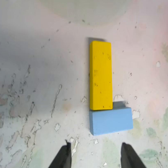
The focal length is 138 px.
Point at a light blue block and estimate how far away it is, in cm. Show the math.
Position in the image: (111, 121)
Edges: (89, 123), (132, 118)
Size in pixels = sqrt((132 - 89)**2 + (123 - 118)**2) = 43 px
True size ~ 6.1 cm
Distance = focal length * true size / size in pixels = 138 * 6.1 / 43 = 19.6 cm
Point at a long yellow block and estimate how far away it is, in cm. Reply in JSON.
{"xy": [101, 74], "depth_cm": 19.2}
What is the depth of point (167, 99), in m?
0.239
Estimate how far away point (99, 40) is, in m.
0.213
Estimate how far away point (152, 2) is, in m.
0.258
